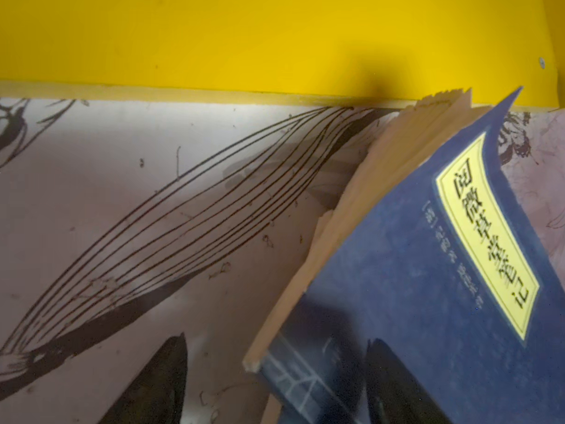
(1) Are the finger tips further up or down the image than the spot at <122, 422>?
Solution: up
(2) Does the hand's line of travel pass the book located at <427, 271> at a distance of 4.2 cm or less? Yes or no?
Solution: no
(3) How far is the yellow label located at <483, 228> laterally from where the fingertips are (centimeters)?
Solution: right by 9.3 cm
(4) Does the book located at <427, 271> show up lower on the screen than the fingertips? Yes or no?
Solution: no
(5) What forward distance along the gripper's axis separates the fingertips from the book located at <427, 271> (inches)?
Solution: approximately 1.1 in
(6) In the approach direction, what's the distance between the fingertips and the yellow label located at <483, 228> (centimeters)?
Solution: approximately 5.1 cm
